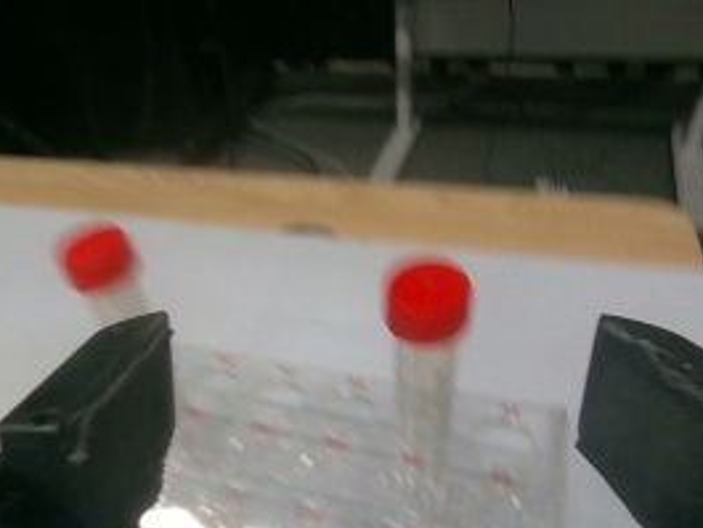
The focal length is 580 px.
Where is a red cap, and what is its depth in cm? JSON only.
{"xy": [428, 285], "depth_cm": 13.4}
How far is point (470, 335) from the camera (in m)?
0.294
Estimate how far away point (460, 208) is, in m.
0.408
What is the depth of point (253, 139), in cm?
181.6
